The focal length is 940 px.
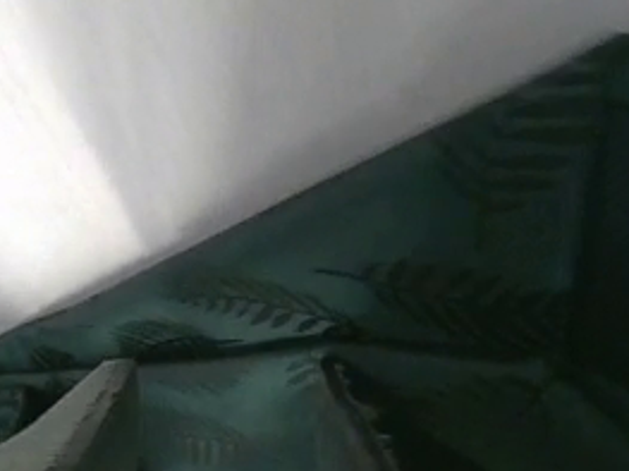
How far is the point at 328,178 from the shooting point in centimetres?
12.7

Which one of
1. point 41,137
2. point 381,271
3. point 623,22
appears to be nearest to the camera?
point 623,22

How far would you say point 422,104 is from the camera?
4.59 inches

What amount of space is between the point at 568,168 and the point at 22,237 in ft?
0.437

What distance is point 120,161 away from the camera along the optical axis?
15.9cm

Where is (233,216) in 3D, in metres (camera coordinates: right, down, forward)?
(-0.014, -0.003, 0.154)

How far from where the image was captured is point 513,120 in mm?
102

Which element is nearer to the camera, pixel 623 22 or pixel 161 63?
pixel 623 22

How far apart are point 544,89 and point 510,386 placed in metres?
0.043

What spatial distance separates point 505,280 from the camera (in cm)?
11.5

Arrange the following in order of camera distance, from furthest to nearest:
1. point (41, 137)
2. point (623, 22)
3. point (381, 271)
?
point (41, 137), point (381, 271), point (623, 22)

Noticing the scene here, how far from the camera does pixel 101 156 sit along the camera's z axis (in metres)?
0.160

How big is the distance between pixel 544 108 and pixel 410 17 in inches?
0.78

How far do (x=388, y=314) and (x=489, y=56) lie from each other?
39 mm

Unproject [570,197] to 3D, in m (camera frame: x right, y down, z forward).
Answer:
(0.027, -0.004, 0.103)

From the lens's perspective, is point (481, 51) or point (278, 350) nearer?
point (481, 51)

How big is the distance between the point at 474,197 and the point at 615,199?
0.65 inches

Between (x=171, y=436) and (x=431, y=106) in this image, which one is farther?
(x=171, y=436)

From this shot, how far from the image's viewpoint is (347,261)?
12.8cm

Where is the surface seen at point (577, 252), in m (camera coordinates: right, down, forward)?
(0.029, 0.002, 0.106)

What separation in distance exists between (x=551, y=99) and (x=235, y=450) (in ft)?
0.317

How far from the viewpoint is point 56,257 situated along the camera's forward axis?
0.648 feet

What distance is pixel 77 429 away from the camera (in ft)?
0.378
